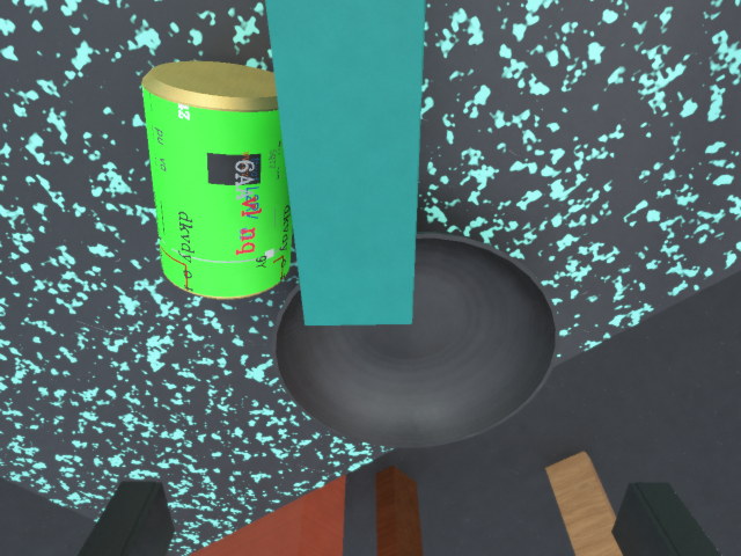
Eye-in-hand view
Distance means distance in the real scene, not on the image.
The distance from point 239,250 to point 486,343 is 8.2 in.
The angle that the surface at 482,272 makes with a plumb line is 57 degrees.
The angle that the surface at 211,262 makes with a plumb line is 90 degrees.
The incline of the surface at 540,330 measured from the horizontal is 56 degrees.
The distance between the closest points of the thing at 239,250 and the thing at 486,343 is 0.4 in.
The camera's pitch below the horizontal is 56 degrees.
